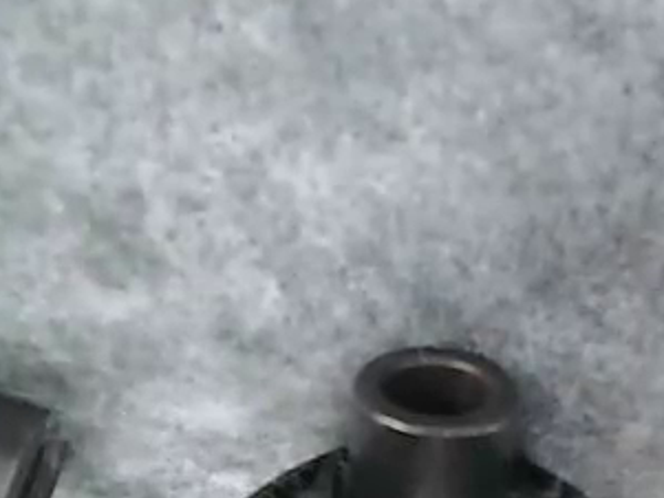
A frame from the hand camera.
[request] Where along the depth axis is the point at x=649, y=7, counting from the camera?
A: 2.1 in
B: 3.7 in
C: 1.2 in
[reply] B
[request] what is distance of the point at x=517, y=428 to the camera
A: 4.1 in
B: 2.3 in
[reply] A
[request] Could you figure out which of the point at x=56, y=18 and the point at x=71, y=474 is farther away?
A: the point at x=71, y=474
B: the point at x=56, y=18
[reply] A
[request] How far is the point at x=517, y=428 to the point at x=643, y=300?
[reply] 0.8 in
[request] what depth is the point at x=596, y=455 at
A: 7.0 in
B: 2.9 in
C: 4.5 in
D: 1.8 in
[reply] C
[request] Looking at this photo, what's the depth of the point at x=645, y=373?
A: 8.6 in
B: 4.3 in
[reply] B
